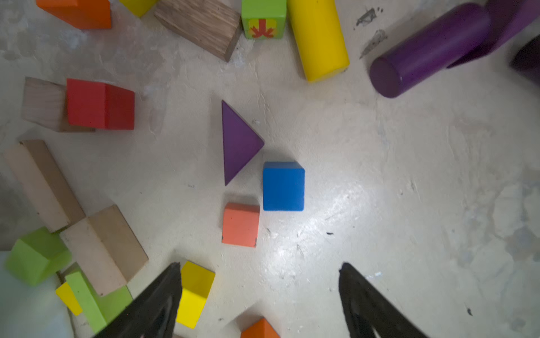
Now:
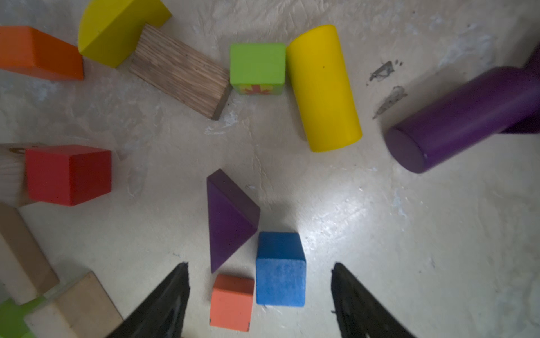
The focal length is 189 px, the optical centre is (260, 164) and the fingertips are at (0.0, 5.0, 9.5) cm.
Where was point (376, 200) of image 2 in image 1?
[363, 131]
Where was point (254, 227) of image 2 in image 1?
[260, 142]
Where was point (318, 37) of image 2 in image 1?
out of view
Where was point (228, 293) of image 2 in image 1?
[238, 211]
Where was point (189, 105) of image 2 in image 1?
[205, 45]
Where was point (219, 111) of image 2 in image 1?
[230, 51]
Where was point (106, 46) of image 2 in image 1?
out of view
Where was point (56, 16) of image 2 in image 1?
out of view
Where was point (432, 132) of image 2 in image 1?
[405, 55]
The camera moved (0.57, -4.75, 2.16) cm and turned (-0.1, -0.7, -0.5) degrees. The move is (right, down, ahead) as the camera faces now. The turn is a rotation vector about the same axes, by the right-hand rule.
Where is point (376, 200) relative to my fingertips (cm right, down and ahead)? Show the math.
In image 1: (363, 131)
Lens distortion: small
Without the rotation = (363, 131) rotated by (0.1, 0.7, 0.5) degrees = (366, 131)
Parallax in y = 131 - 200 = -69 px
Pixels from centre = 131 - 164 = -33 px
Depth = (focal length · move down - pixels from centre · move ahead) / parallax = (189 · (-4.75) - (-33) · 2.16) / (-69) = (-897.75 - (-71.28)) / (-69) = -826.47 / (-69) = 12.0 cm
Right of the camera = (x - centre x) · depth / focal length = (376 - 260) · 12.0 / 189 = 7.4 cm
Down from the camera = (y - centre y) · depth / focal length = (200 - 164) · 12.0 / 189 = 2.3 cm
From the fingertips = (right, down, depth) - fingertips = (7.4, 2.3, 12.0) - (0.0, 5.0, 9.5) = (7.4, -2.7, 2.5) cm
Is that point where the fingertips would close? no
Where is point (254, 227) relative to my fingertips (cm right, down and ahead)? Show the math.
In image 1: (260, 142)
Lens distortion: small
Without the rotation = (260, 142) rotated by (0.1, 0.7, 0.5) degrees = (263, 142)
Parallax in y = 142 - 227 = -85 px
Pixels from centre = 142 - 164 = -22 px
Depth = (focal length · move down - pixels from centre · move ahead) / parallax = (189 · (-4.75) - (-22) · 2.16) / (-85) = (-897.75 - (-47.52)) / (-85) = -850.23 / (-85) = 10.0 cm
Right of the camera ≈ -0.4 cm
Down from the camera ≈ 3.1 cm
From the fingertips = (right, down, depth) - fingertips = (-0.4, 3.1, 10.0) - (0.0, 5.0, 9.5) = (-0.4, -1.9, 0.5) cm
Is that point where the fingertips would close? maybe
